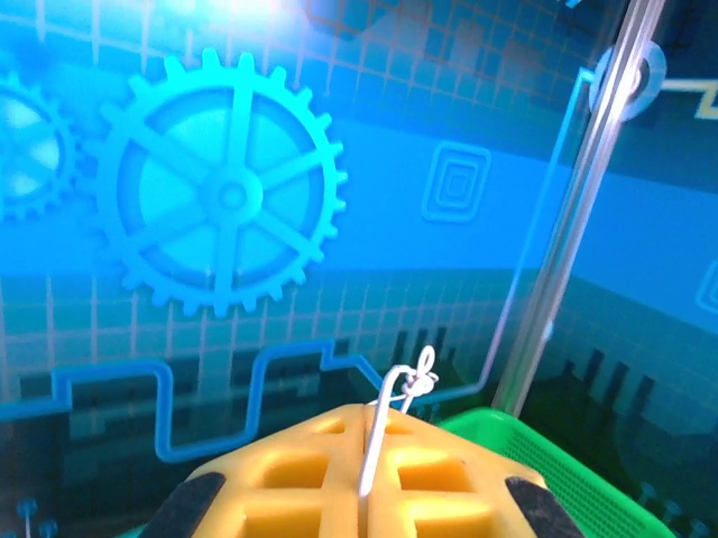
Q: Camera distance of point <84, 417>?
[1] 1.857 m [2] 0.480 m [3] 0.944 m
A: [2] 0.480 m
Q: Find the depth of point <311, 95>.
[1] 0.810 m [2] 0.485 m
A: [2] 0.485 m
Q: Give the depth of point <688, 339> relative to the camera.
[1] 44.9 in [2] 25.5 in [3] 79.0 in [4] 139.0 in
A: [2] 25.5 in
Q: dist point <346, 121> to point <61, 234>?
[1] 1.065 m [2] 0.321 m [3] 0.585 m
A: [2] 0.321 m
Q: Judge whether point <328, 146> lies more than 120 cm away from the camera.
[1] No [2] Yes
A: [1] No
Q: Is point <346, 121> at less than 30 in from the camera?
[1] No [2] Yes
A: [2] Yes
